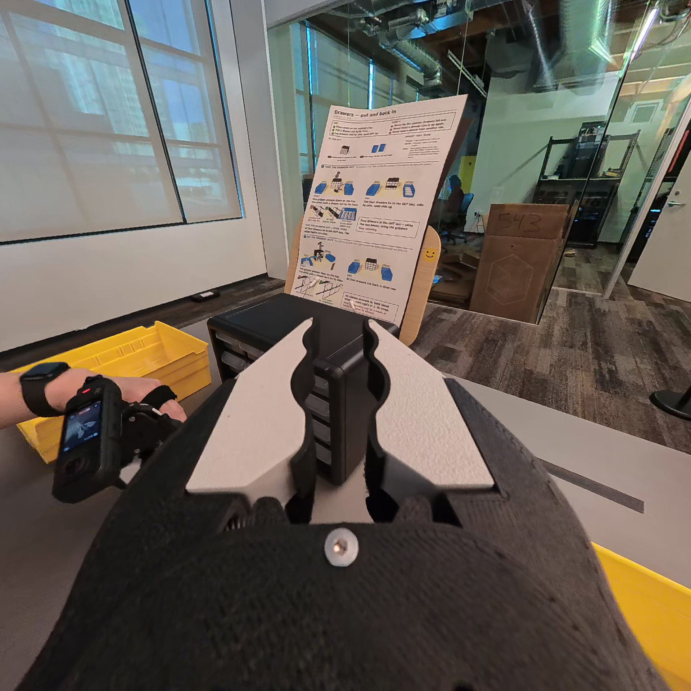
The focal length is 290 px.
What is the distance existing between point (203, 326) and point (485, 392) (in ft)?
2.702

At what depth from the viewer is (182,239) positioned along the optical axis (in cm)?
294.0

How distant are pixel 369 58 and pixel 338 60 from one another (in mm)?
774

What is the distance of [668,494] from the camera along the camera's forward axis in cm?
43.0

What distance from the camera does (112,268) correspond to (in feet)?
8.253

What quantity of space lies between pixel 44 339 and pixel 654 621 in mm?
3372

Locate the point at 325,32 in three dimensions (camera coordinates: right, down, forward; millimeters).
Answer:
(-256, -3936, 3651)

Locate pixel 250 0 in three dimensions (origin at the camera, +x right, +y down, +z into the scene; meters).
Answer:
(-0.842, -3.066, 2.574)

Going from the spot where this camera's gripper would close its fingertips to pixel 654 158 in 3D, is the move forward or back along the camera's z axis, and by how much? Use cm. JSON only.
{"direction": "forward", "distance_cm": 362.9}

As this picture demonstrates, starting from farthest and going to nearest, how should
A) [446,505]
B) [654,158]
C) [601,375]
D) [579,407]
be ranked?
[654,158]
[601,375]
[579,407]
[446,505]

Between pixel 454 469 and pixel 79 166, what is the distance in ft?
10.893

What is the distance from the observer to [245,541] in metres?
0.051

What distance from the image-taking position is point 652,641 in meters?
0.273

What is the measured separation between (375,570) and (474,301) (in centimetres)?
301.4

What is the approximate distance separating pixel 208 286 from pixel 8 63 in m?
1.926

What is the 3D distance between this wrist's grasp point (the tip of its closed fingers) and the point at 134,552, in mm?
118

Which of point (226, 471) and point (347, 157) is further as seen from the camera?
point (347, 157)

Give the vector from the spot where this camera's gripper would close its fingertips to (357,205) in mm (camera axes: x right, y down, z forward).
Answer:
(26, -265, 423)

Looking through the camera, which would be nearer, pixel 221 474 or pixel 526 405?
pixel 221 474

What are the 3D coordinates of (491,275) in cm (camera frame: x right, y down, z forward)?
(130.2, -62.6, 258.0)

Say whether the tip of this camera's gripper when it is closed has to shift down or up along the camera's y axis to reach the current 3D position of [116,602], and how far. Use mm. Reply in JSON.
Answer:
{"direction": "down", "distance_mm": 55}

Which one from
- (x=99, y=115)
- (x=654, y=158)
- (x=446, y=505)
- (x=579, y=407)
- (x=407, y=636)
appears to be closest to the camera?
(x=407, y=636)

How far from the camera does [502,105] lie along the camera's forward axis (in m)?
4.931

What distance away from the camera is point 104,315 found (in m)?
2.556

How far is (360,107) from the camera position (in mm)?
4630

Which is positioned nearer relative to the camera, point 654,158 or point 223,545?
point 223,545

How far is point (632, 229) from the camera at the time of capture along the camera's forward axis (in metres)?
2.853
